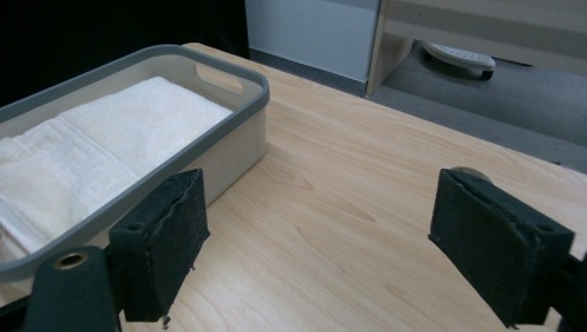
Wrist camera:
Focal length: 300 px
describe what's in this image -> A gripper with two dark pads is over a light wood-grain table, with a grey-rimmed basket holding white towel-like cloth on the left and a grey floor in the background.
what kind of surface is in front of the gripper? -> a light wood-grain tabletop
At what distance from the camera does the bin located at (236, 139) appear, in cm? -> 28.5
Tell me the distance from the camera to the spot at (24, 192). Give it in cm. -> 25.4
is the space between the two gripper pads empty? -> Yes, nothing is held between them.
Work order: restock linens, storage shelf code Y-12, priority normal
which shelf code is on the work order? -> Y-12
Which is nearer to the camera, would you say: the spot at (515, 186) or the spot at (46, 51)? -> spot at (515, 186)
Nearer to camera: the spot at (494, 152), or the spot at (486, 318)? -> spot at (486, 318)
